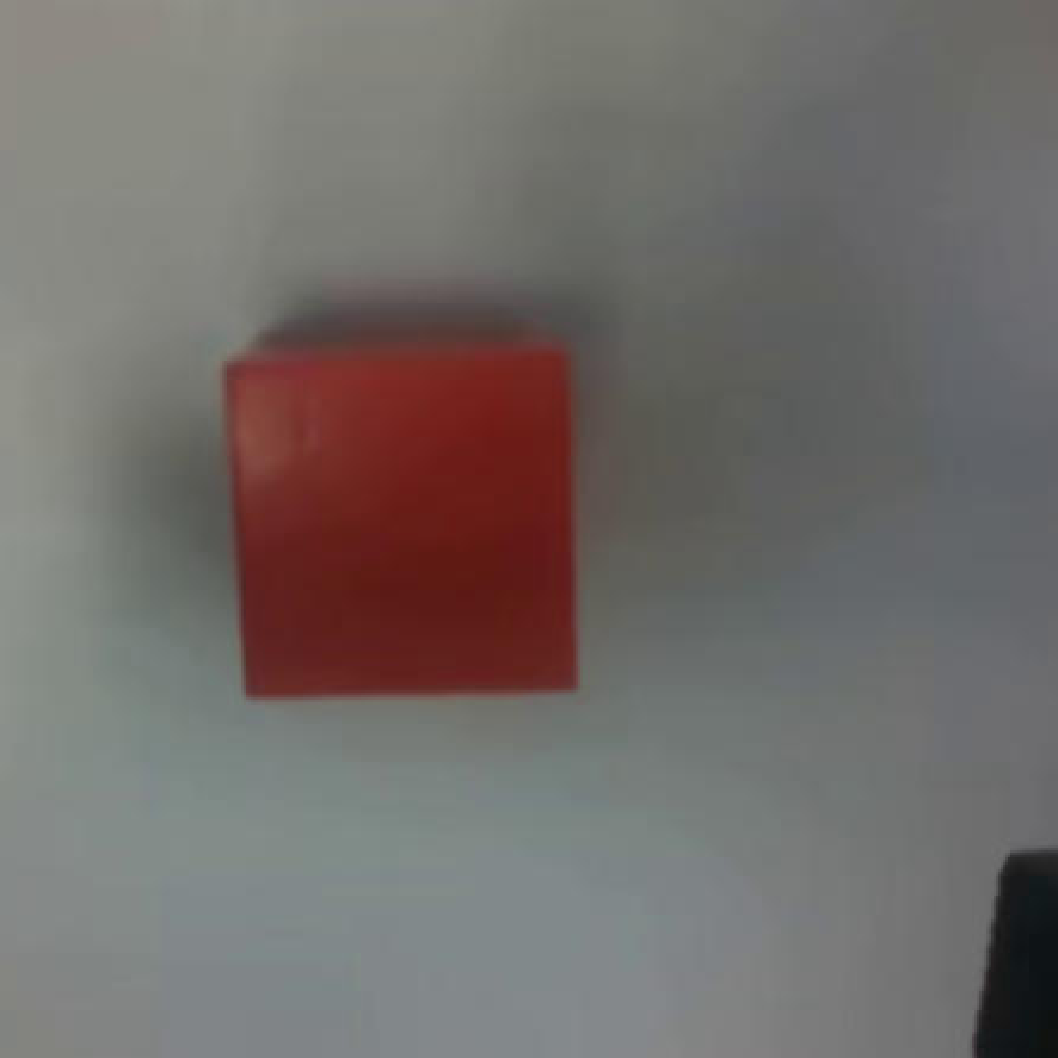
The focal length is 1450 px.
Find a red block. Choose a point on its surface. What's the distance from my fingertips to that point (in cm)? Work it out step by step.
Where the fingertips would meet: at (357, 935), depth ≈ 12.0 cm
Red block: at (400, 474), depth ≈ 17.7 cm
Forward = object depth − fingertip depth = 17.7 − 12.0 = 5.7 cm
Right of the fingertips ≈ 0.6 cm
Down from the fingertips ≈ -4.2 cm
Distance = √(forward² + right² + down²) = √(5.7² + 0.6² + (-4.2)²) = 7.1 cm
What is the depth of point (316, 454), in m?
0.177
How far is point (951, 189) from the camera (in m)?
0.202
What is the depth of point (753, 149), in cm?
20.5
